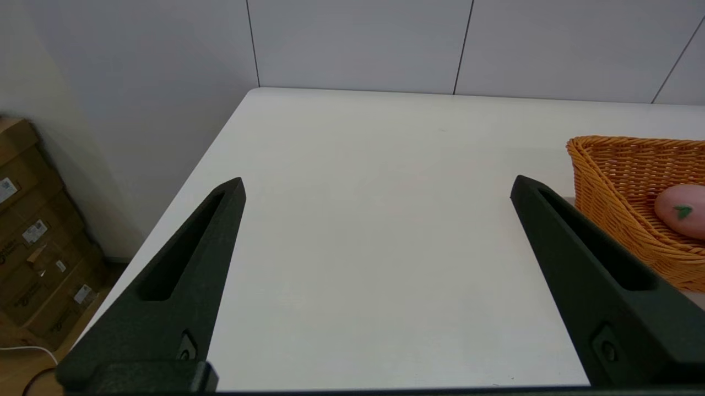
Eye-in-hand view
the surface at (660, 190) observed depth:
43cm
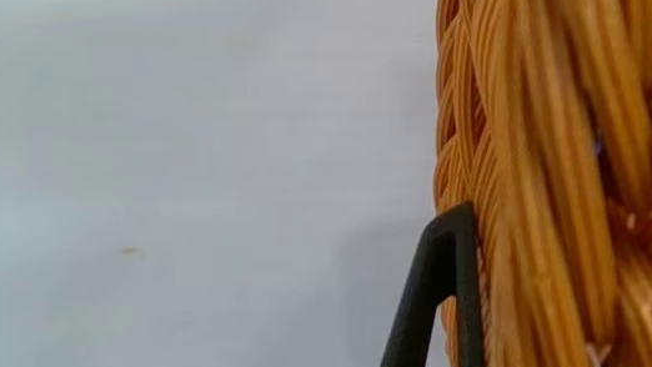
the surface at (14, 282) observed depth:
22cm
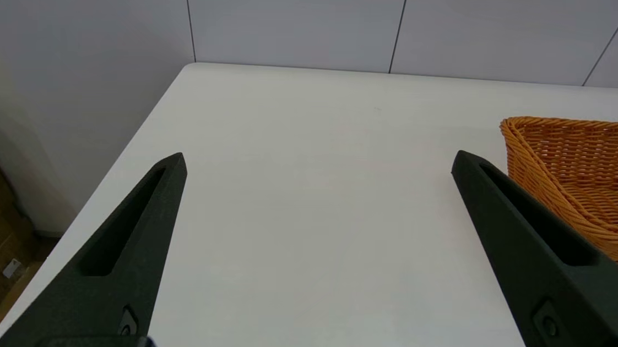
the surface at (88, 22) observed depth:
63cm
